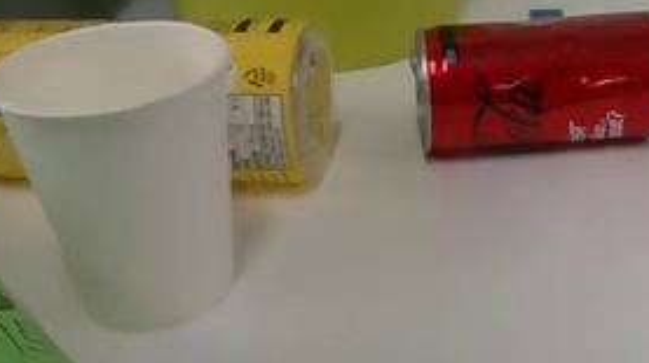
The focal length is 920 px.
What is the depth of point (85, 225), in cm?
27.2
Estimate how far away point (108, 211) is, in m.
0.267
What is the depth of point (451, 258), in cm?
32.8
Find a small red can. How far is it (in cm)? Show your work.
Location: (633, 76)
Edges: (544, 21), (553, 147)
Apparent span = √((553 − 544)² + (147 − 21)²) = 126 px
Physical span ≈ 5.1 cm
Distance from the camera = focal length × physical span ÷ apparent span = 920 × 5.1 ÷ 126 = 37.2 cm
